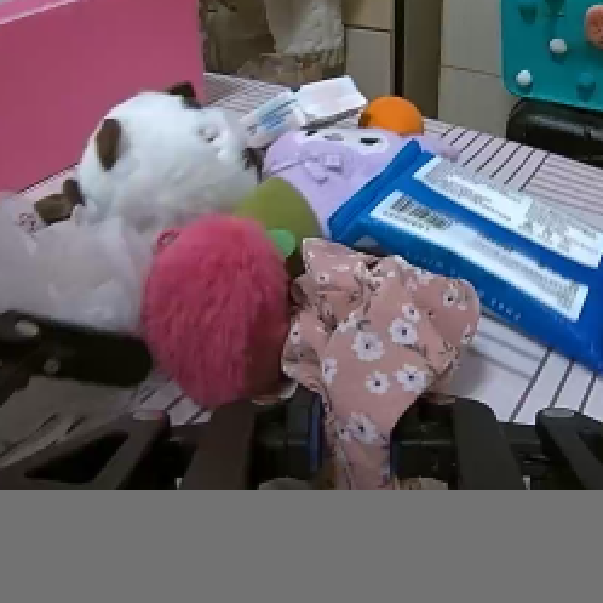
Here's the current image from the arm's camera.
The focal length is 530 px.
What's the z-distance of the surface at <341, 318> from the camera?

12.3 cm

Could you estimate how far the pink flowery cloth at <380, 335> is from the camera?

10.8 cm

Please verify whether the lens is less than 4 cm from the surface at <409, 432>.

No

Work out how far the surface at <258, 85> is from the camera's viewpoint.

46.4 cm

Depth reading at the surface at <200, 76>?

40.6 cm

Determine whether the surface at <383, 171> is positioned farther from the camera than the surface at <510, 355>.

Yes

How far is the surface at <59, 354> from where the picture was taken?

14.1 cm

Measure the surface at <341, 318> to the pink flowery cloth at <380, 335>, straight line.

1.7 cm

